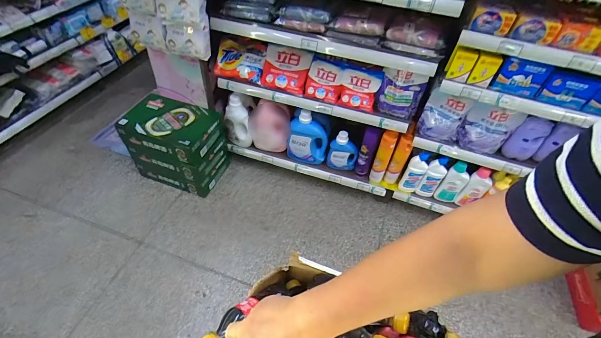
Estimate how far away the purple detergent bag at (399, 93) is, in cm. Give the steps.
Endpoints: (407, 71), (395, 117)
Real size ≈ 19.1 cm
Size in pixels = √((407 - 395)² + (117 - 71)²) = 48 px
Focal length ≈ 300 px
Distance = focal length × real size / size in pixels = 300 × 19.1 / 48 = 119.4 cm
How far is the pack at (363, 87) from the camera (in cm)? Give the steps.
Endpoints: (366, 64), (355, 109)
Real size ≈ 19.0 cm
Size in pixels = √((366 - 355)² + (109 - 64)²) = 46 px
Distance = focal length × real size / size in pixels = 300 × 19.0 / 46 = 123.9 cm
